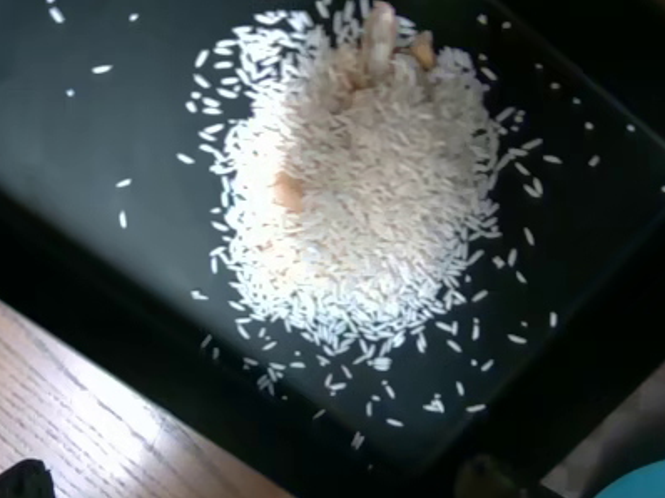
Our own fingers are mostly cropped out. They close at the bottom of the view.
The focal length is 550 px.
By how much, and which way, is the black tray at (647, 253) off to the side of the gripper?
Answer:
5.8 in to the right.
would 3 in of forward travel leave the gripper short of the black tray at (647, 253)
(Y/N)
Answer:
Y
